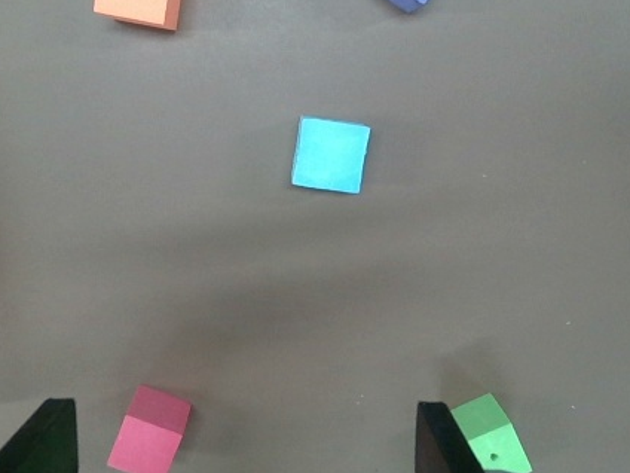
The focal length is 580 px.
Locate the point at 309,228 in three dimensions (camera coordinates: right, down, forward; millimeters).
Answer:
(-6, -9, 582)

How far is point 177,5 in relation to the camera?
50.4cm

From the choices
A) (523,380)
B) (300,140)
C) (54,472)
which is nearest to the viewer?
(54,472)

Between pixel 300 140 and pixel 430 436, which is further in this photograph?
pixel 300 140

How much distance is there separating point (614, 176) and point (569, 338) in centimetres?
17.6

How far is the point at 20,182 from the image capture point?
0.549 meters

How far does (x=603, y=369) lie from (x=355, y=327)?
0.275 metres

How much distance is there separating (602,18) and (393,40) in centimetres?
20.3

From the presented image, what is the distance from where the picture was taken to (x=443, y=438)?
13.4 cm

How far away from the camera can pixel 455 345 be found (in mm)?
625

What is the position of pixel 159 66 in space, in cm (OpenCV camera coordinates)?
(-14.8, -16.2, 53.1)

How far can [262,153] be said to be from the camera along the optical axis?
55.9 cm

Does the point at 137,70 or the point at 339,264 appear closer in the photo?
the point at 137,70

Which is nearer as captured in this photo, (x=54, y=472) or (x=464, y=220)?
(x=54, y=472)

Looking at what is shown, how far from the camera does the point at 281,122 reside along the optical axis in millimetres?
553

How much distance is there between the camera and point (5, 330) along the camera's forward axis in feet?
1.923

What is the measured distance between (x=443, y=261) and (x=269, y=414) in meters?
0.247

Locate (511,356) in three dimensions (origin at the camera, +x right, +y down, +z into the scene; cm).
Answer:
(20.9, 12.6, 63.2)

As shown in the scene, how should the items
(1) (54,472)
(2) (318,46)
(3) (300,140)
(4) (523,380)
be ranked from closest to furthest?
(1) (54,472) < (3) (300,140) < (2) (318,46) < (4) (523,380)

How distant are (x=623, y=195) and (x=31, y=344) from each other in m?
0.627

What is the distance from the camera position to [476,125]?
0.568 meters

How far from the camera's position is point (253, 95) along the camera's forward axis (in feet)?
1.787
